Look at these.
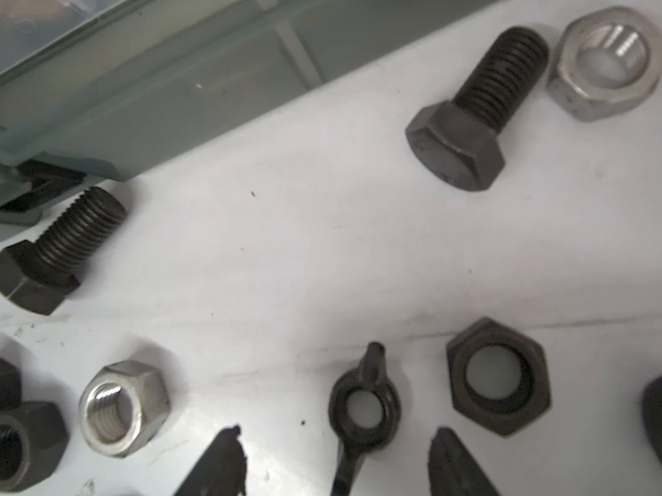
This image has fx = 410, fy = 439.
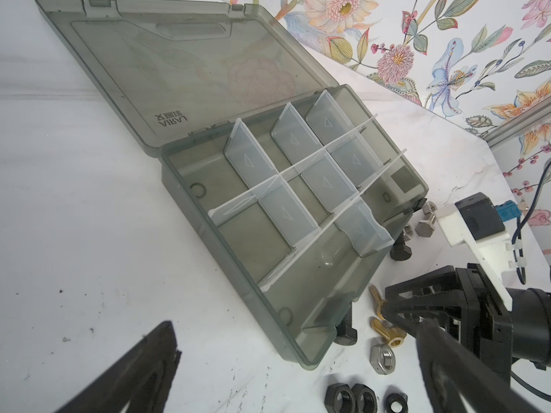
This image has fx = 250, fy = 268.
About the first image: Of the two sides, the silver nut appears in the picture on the left.
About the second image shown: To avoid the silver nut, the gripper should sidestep left.
